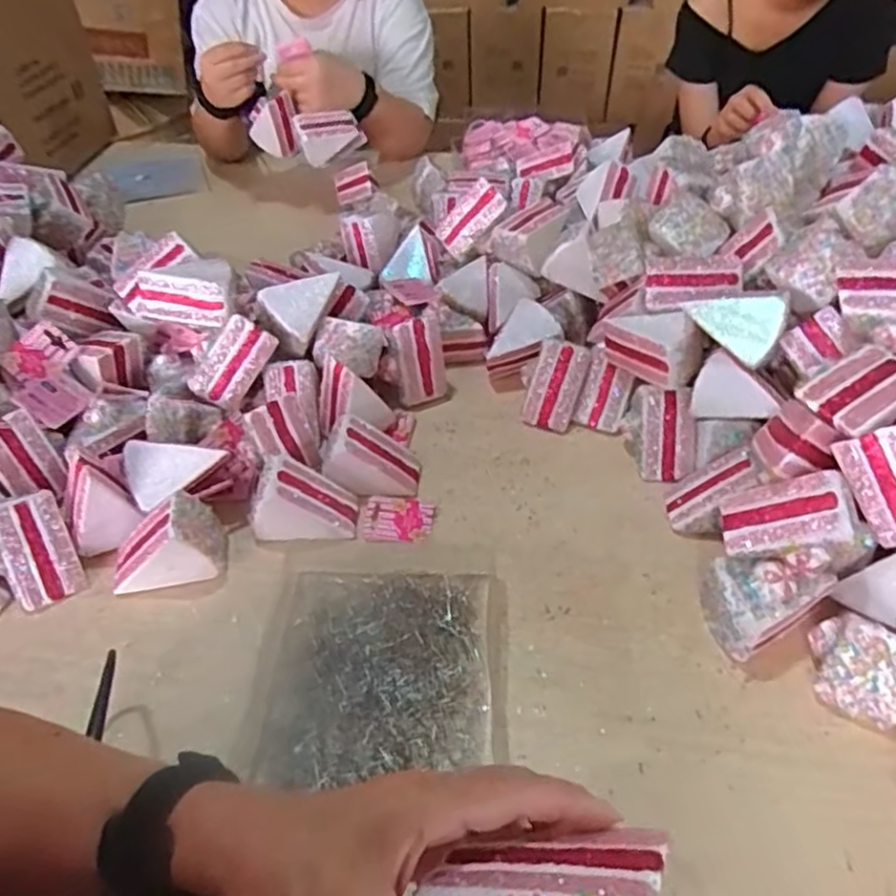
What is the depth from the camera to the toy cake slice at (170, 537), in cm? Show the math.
Edges: (118, 552), (227, 552)
True span across the line of sight ≈ 9.3 cm
Apparent span = 227 - 118 = 109 px
Focal length ≈ 690 px
Distance = focal length · true span / apparent span = 690 · 9.3 / 109 = 58.9 cm
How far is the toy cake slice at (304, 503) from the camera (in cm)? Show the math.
Edges: (250, 510), (359, 510)
True span across the line of sight ≈ 9.7 cm
Apparent span = 359 - 250 = 109 px
Distance = focal length · true span / apparent span = 690 · 9.7 / 109 = 61.4 cm
